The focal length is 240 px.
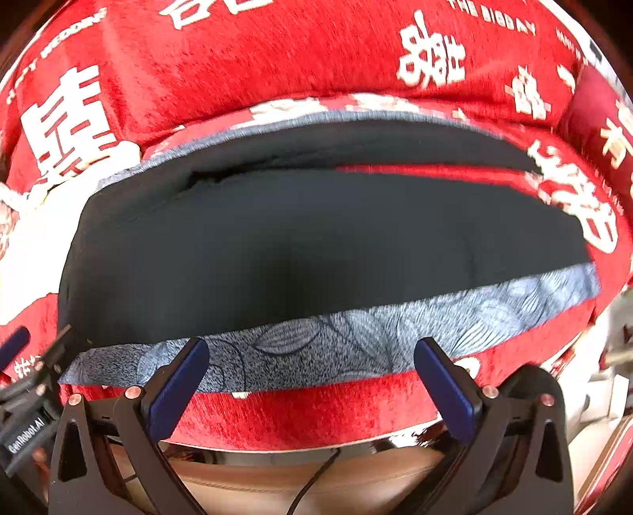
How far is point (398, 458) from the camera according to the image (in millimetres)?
168

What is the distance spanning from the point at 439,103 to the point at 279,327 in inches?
21.28

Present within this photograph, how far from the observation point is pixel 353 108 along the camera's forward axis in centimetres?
34.9

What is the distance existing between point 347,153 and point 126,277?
0.258m

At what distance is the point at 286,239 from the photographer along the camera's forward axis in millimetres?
195

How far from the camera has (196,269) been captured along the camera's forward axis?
0.190 m

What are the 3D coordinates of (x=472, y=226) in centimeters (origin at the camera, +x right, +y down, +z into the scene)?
(15.3, -4.2, 19.1)

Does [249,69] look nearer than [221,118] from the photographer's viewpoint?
Yes

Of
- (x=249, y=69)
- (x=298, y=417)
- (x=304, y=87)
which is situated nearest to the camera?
(x=298, y=417)

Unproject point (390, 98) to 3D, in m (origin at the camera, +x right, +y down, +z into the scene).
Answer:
(0.161, -0.345, 0.381)

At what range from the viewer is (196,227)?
207 mm

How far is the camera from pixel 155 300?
182 millimetres

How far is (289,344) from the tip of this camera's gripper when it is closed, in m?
0.044

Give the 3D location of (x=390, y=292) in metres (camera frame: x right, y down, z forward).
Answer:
(0.060, 0.017, 0.175)

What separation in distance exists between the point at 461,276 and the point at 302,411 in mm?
168

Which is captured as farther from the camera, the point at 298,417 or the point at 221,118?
the point at 221,118

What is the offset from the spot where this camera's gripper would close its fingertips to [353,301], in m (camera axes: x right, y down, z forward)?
(0.030, -0.014, 0.045)

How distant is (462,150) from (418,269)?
0.192 m

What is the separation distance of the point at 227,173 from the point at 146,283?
135mm

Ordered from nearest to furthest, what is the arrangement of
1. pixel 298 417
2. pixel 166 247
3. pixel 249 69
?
1. pixel 298 417
2. pixel 166 247
3. pixel 249 69

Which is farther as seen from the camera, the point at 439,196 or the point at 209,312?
the point at 439,196

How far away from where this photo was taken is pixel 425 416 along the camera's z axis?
0.171 meters

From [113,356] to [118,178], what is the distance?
31.5 centimetres

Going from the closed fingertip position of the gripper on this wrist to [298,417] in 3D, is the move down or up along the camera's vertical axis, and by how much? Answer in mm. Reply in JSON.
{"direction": "down", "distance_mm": 79}

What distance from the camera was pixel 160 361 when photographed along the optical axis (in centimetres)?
16.1

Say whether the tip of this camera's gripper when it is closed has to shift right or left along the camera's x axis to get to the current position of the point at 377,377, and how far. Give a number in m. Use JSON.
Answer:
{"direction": "right", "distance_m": 0.047}

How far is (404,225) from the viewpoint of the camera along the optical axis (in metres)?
0.195
